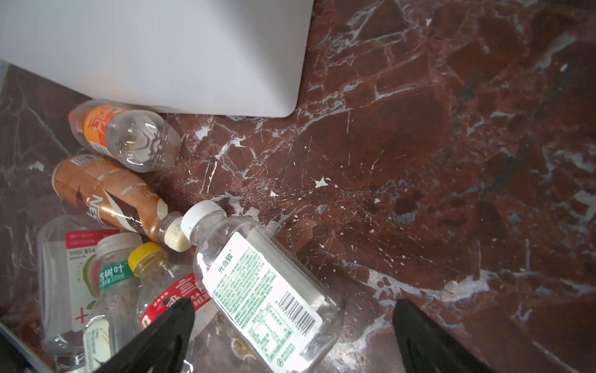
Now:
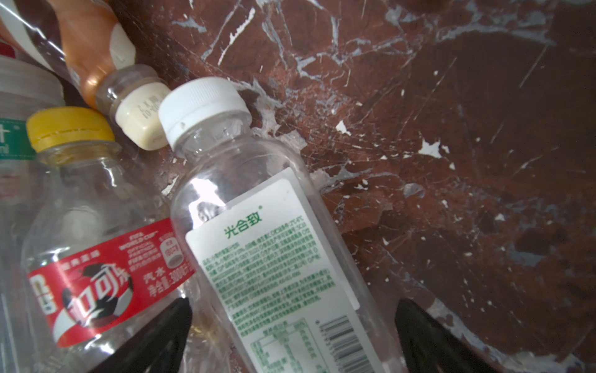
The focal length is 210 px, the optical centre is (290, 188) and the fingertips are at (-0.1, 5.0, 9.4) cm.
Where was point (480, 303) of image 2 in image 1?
[398, 260]
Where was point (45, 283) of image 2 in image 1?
[148, 316]
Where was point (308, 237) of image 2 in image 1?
[255, 255]
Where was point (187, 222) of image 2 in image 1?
[200, 274]
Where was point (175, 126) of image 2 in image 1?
[187, 230]
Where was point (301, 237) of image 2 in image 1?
[253, 257]
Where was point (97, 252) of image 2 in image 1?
[167, 292]
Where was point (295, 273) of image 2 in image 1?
[257, 278]
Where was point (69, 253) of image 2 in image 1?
[155, 298]
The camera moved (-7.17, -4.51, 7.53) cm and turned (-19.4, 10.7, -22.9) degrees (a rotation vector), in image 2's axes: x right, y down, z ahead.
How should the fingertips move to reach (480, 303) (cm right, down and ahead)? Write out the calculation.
Match in image 1: (398, 260)
Lens distortion: small
Corrected for the turn = (398, 260) rotated by (19.4, -10.7, 22.9) degrees = (329, 210)
Shift in x = 329 − 480 = -151 px
Pixels from centre = 329 − 290 = 39 px
Depth = (focal length × move right − pixels from centre × move ahead) ÷ shift = (210 × (-7.17) − 39 × 7.53) ÷ (-151) = (-1505.7 − 293.67) ÷ (-151) = -1799.37 ÷ (-151) = 11.9 cm
Right of the camera ≈ 10.8 cm
Down from the camera ≈ 6.1 cm
Offset = (right, down, depth) − fingertips = (10.8, 6.1, 11.9) − (-0.1, 5.0, 9.4) = (10.9, 1.1, 2.5) cm
If I closed now, would that point be between the fingertips? no
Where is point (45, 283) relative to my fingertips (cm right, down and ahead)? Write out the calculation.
Match in image 1: (148, 316)
Lens distortion: small, but non-square pixels can throw off triangulation
Depth by eye ≈ 7.8 cm
Right of the camera ≈ -9.2 cm
Down from the camera ≈ 3.3 cm
Offset = (right, down, depth) − fingertips = (-9.2, 3.3, 7.8) − (-0.1, 5.0, 9.4) = (-9.1, -1.7, -1.6) cm
If I closed now, would that point be between the fingertips? no
